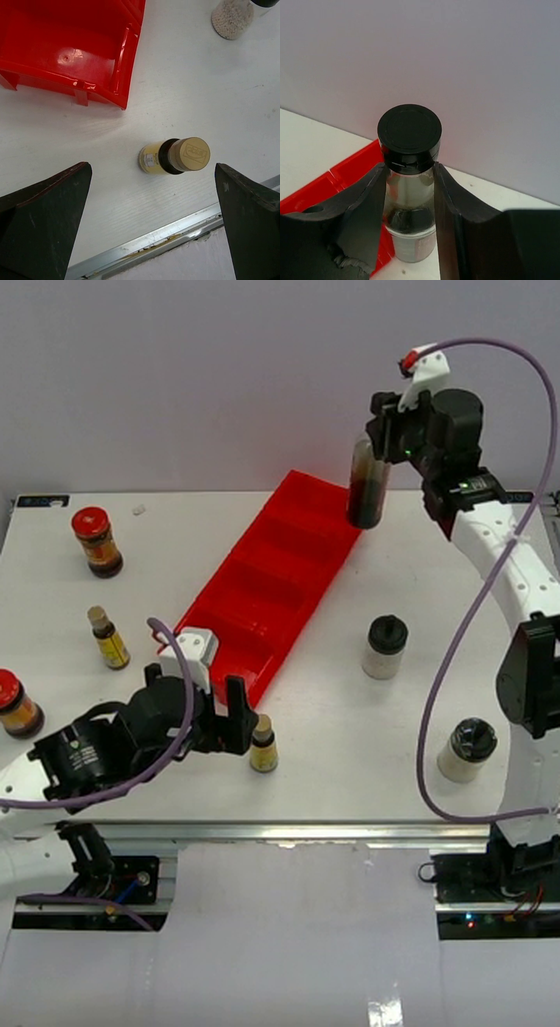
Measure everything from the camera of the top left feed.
fingertips to the slim yellow-labelled bottle at [176, 156] along approach axis:
3.0cm
